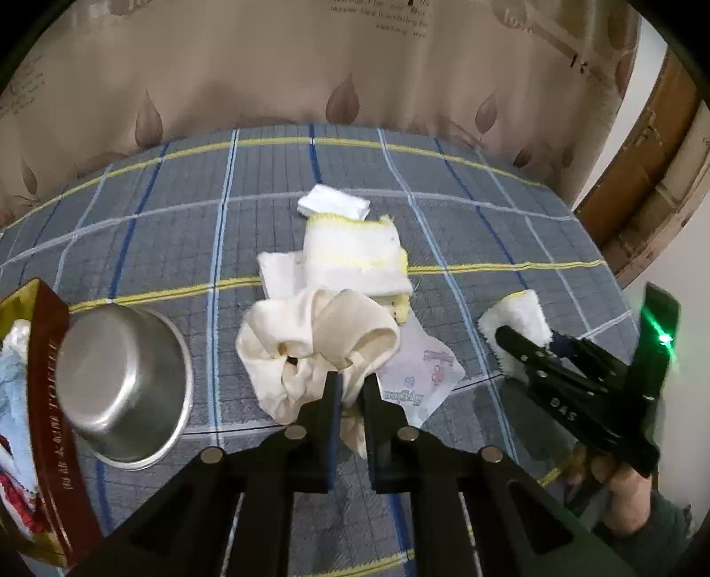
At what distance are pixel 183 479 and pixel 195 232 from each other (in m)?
0.227

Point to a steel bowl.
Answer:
[120, 382]

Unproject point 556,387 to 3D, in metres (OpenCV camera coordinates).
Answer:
(0.129, 0.051, 0.130)

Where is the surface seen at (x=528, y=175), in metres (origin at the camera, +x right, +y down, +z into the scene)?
(0.394, -0.288, 0.459)

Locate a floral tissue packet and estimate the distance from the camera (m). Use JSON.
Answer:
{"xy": [422, 377], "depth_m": 0.173}

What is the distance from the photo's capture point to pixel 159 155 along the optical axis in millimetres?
263

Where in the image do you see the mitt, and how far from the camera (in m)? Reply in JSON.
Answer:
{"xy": [519, 311], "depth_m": 0.194}

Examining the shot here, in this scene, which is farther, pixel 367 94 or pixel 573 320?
pixel 367 94

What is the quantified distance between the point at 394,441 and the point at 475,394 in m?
0.146

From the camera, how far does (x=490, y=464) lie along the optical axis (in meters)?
0.059

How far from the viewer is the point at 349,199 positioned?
0.829 ft

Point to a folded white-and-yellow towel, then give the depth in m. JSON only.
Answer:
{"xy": [355, 258], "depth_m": 0.172}

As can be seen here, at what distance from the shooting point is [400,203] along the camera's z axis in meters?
0.288

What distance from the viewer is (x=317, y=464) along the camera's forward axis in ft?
0.219

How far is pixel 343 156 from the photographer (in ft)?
1.031

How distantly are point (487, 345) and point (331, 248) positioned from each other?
0.156 m

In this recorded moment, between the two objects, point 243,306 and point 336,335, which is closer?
point 336,335

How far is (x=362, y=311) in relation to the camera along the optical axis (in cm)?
13.2

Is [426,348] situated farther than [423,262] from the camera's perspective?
No

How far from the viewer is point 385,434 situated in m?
0.080

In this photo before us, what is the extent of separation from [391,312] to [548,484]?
8.41 inches

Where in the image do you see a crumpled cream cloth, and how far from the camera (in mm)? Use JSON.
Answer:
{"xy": [311, 337], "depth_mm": 133}
